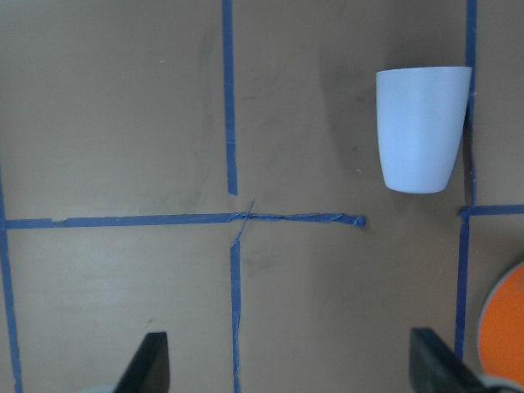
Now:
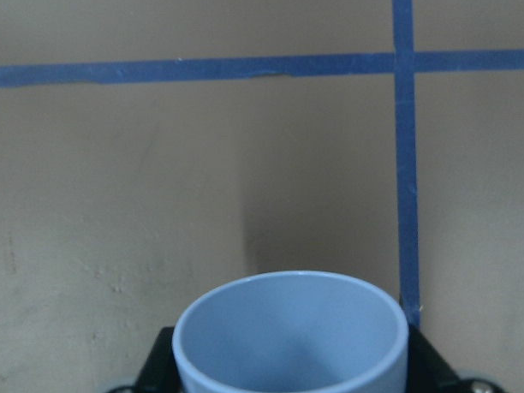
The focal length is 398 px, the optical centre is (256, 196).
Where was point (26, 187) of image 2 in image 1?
[281, 27]
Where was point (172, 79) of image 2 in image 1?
out of view
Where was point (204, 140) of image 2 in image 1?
[368, 4]
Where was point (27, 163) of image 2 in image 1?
[283, 15]
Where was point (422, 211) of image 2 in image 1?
[477, 43]
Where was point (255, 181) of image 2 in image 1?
[393, 25]
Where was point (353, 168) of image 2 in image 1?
[442, 19]
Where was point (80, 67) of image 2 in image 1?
out of view
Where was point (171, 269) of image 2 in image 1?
[348, 70]
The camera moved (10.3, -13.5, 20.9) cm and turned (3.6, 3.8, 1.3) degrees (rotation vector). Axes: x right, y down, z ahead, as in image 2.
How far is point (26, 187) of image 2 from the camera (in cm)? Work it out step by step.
Same point in image 1: (281, 27)
Lens distortion: small
Without the rotation = (281, 27) rotated by (-3.6, -3.8, -1.3) degrees = (251, 56)
Disparity in x = 251 − 26 = 225 px
Pixels from centre = 251 − 256 = -5 px
Depth = (focal length × move right − pixels from centre × move ahead) ÷ disparity = (398 × 10.3 − (-5) × 20.9) ÷ 225 = (4099.4 − (-104.5)) ÷ 225 = 4203.9 ÷ 225 = 18.7 cm
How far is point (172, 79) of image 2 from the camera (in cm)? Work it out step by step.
Same point in image 1: out of view, so can't triangulate
Depth by eye ≈ 18.5 cm
